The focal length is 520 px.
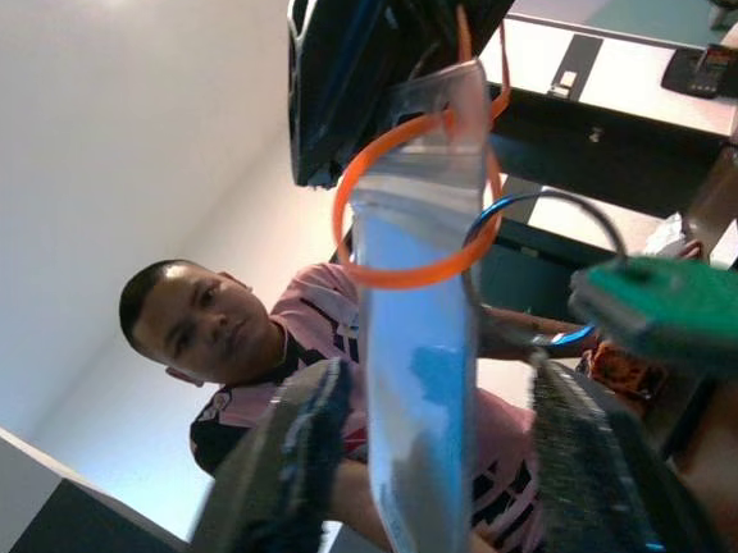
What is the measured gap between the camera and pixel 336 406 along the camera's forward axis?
0.101 metres

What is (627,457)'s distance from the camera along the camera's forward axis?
8.1cm

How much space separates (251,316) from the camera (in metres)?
0.791

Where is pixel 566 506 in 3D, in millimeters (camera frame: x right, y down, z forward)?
(34, 39, 88)

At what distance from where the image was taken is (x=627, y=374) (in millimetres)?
635

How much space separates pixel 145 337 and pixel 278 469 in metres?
0.741

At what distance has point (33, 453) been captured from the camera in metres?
0.712

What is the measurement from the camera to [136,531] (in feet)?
1.963

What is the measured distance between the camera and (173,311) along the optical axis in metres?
0.741

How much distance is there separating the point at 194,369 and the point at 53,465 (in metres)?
0.230

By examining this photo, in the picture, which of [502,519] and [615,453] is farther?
[502,519]

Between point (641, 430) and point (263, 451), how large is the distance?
0.062m

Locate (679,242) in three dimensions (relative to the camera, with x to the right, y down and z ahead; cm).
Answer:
(37.1, -4.1, 61.9)

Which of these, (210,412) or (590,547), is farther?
(210,412)

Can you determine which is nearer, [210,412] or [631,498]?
[631,498]

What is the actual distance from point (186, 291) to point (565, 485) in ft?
2.383

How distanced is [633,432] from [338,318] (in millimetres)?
778

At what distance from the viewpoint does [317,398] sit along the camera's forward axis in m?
0.094

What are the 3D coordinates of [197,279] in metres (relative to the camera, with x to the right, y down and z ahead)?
(-0.254, 0.005, 0.767)

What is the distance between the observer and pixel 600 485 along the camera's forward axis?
82 mm
